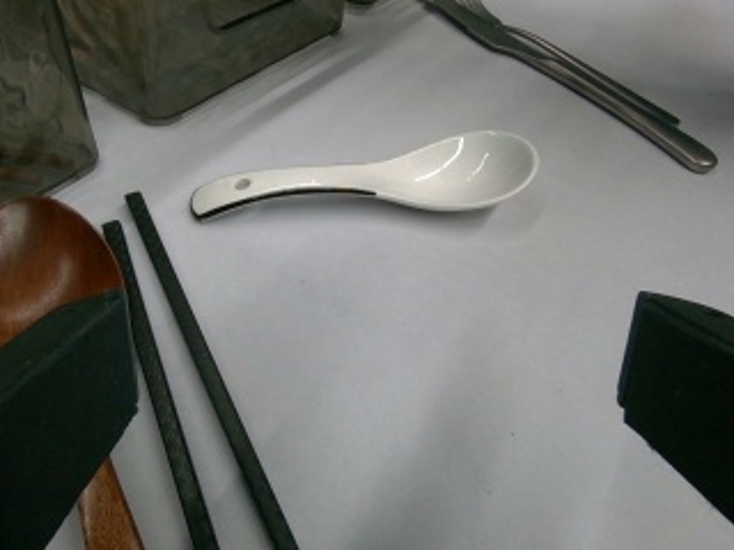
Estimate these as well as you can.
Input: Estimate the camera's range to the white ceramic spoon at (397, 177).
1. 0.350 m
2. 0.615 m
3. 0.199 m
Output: 3.
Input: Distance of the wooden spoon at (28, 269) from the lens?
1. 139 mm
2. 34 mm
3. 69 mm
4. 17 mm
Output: 1.
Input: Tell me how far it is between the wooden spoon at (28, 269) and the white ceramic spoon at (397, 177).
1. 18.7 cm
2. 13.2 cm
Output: 2.
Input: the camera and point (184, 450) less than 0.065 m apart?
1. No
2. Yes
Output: 1.
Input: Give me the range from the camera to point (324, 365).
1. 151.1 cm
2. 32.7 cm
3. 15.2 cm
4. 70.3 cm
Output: 3.
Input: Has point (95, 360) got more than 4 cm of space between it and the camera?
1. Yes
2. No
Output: 1.
